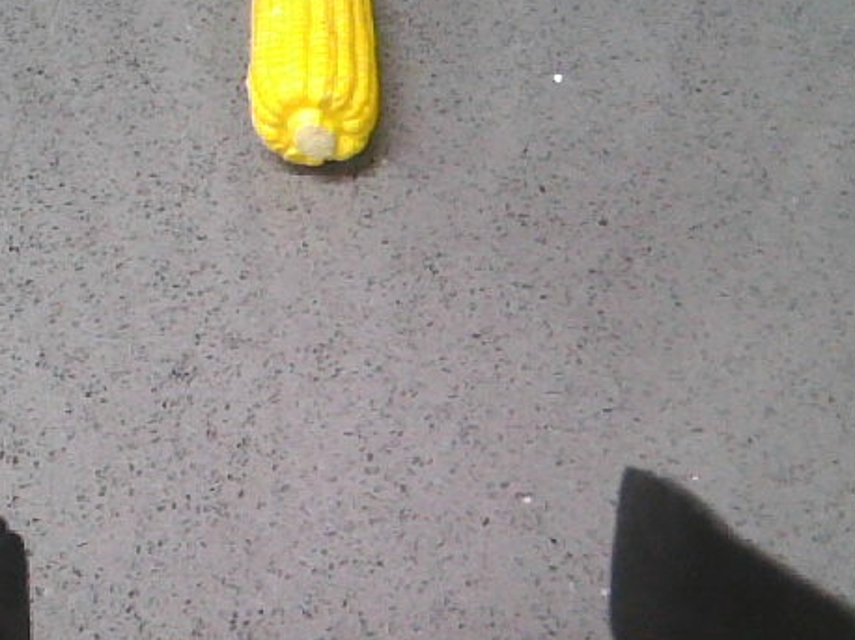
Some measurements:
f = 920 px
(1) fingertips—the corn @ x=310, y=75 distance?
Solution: 25.2 cm
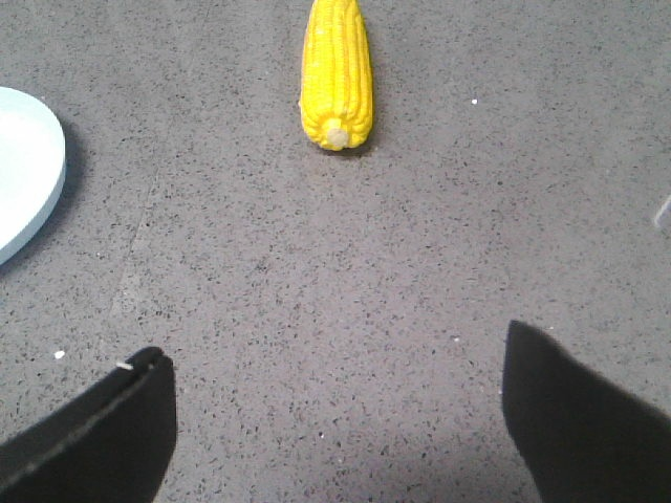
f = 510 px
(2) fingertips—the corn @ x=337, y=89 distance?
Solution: 25.9 cm
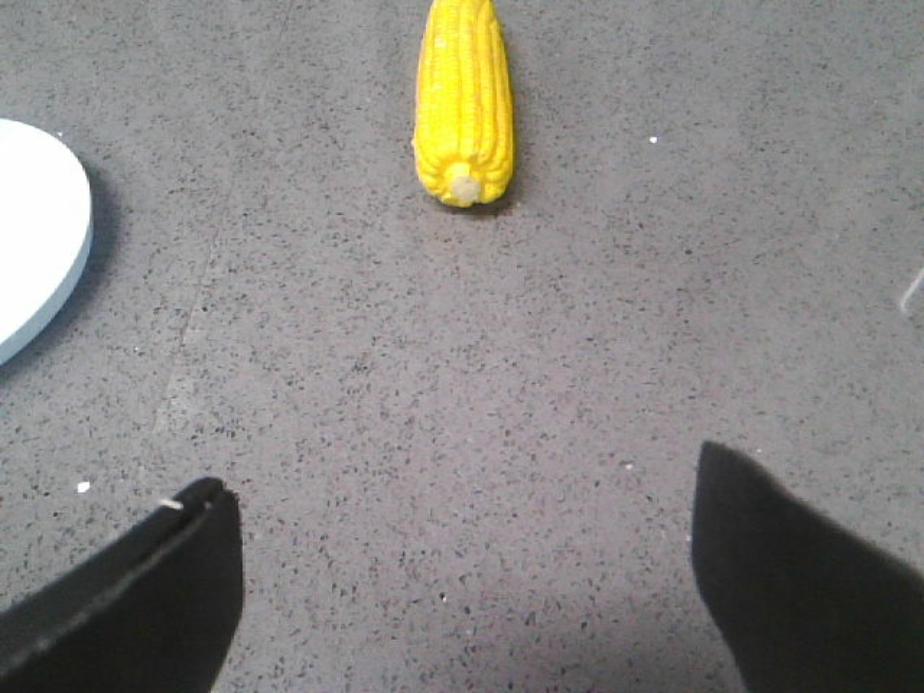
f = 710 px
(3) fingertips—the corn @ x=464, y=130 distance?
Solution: 25.6 cm
